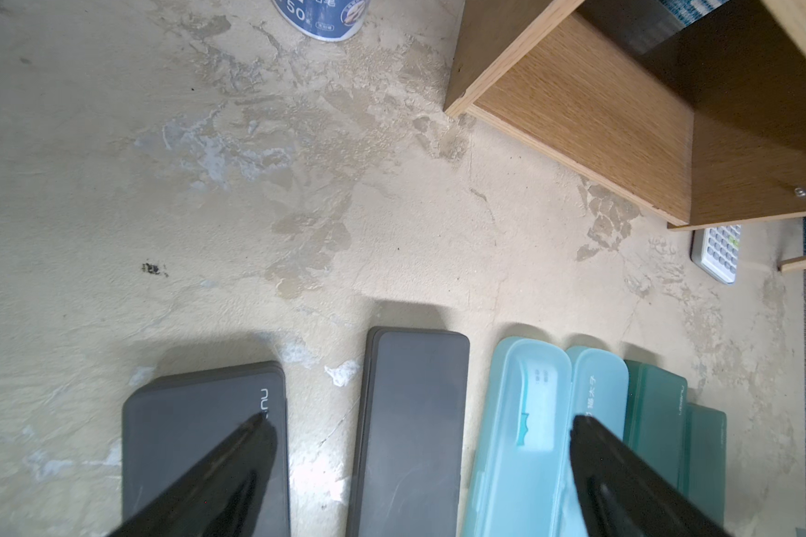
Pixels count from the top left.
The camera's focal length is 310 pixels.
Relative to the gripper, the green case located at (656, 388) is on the right.
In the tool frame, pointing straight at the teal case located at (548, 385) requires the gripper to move down.
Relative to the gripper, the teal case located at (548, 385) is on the right.
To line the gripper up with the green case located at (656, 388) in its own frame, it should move 22.5 centimeters to the right and 15.6 centimeters down.
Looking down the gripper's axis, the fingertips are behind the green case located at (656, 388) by 15.1 centimeters.
